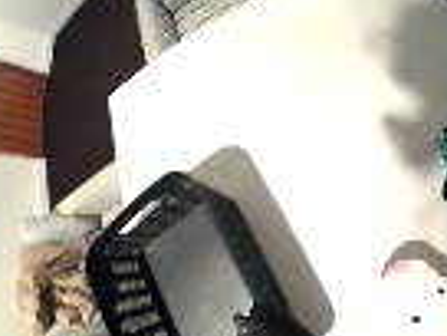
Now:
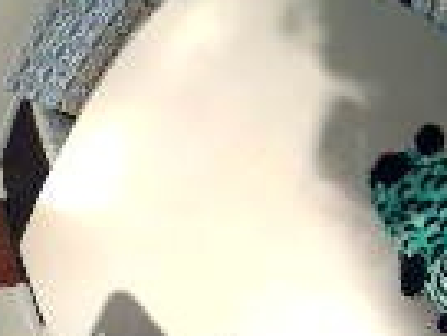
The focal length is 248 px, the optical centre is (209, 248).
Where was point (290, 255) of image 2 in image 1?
[384, 155]
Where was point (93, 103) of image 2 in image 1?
[252, 6]
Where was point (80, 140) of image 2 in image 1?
[229, 26]
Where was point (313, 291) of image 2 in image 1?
[391, 181]
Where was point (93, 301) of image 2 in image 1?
[197, 150]
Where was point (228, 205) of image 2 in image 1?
[353, 112]
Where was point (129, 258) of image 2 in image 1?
[255, 123]
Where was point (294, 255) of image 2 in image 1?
[386, 156]
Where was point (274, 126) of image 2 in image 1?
[397, 82]
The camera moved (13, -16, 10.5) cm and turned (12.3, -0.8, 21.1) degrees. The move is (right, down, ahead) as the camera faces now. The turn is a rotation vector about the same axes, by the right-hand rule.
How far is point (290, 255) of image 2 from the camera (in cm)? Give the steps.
In image 1: (384, 155)
Lens distortion: too large to triangulate
Depth ≈ 22.9 cm
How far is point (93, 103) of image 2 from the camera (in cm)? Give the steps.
In image 1: (252, 6)
Lens distortion: too large to triangulate
Depth ≈ 38.2 cm
